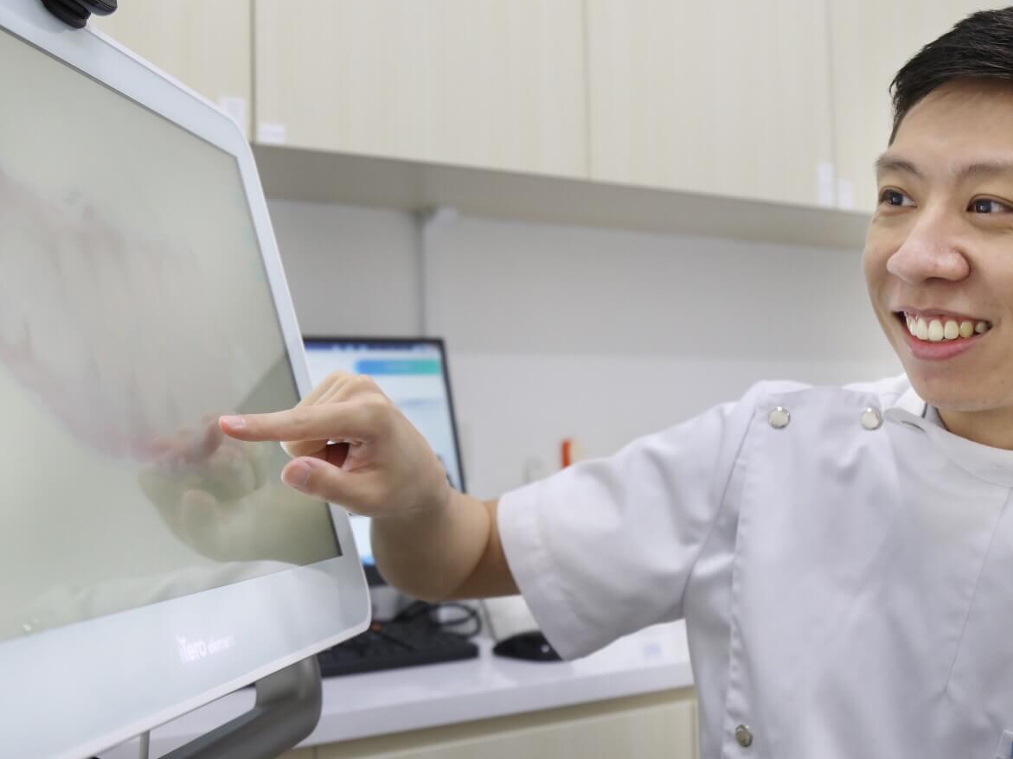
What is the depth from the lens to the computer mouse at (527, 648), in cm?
137.4
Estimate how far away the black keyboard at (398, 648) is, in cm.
132.9
